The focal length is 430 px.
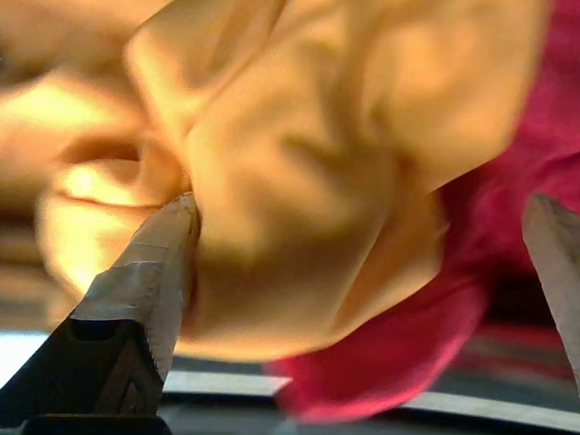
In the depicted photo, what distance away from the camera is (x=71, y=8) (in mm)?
130

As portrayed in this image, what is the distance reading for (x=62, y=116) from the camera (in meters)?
0.129

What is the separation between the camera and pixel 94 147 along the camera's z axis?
0.133m

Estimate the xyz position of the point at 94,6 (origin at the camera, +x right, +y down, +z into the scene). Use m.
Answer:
(-0.056, -0.061, 0.130)

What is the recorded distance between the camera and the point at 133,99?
130mm

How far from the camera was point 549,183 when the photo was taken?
0.461 feet

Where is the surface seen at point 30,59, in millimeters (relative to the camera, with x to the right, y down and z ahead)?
(-75, -46, 132)

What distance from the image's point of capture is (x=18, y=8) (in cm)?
12.8

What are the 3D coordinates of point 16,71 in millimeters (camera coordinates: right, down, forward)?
(-78, -42, 132)

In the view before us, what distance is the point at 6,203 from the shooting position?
0.449 feet

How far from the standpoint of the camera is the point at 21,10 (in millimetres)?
129

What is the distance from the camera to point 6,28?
129 mm
